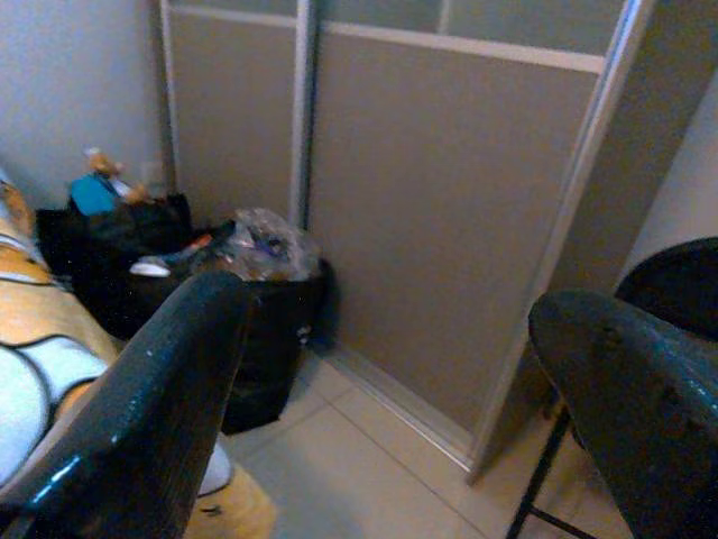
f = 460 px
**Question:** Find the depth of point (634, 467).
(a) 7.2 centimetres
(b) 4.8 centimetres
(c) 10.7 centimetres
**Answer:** a

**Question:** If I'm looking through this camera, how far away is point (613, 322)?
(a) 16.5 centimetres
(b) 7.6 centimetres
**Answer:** b

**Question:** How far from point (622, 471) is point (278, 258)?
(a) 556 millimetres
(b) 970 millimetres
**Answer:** b

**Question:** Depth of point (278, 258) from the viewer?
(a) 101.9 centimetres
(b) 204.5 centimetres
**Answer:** a

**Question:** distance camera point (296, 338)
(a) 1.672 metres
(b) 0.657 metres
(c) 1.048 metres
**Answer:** c

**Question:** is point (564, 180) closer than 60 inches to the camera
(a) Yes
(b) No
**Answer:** a

